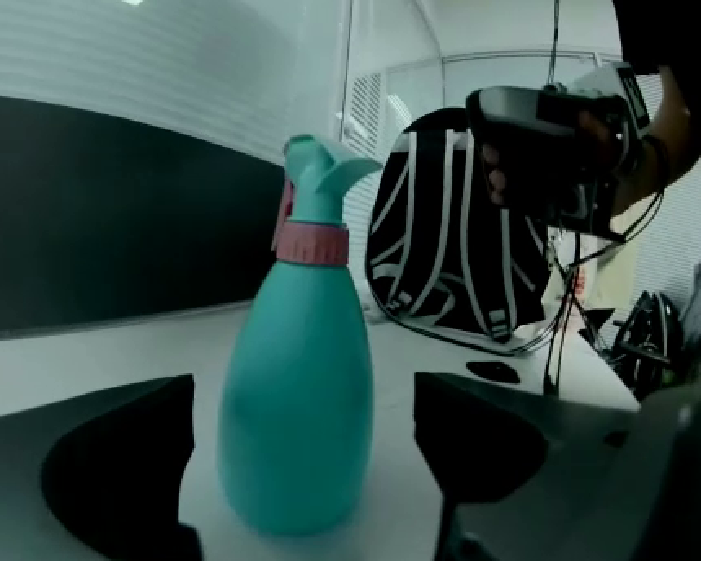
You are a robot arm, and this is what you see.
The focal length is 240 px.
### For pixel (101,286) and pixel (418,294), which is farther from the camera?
pixel (418,294)

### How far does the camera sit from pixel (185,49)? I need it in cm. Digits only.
22

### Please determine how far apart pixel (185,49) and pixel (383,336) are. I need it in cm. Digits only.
54

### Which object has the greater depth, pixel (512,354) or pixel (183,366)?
pixel (512,354)

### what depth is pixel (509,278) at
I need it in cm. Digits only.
38

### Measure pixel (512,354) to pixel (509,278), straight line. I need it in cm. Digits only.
12

